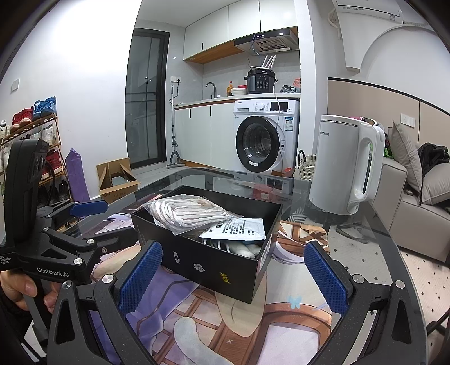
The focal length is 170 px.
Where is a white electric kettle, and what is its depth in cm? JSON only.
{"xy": [341, 170], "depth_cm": 32.7}
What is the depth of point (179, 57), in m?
1.90
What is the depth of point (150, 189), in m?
0.49
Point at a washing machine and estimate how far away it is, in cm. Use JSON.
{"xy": [266, 124], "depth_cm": 124.1}
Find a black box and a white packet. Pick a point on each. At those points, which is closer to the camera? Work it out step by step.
Black box: pixel (230, 274), depth ≈ 15.9 cm
White packet: pixel (236, 228), depth ≈ 19.8 cm
Depths: 15.9 < 19.8
Answer: black box
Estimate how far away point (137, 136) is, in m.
1.98
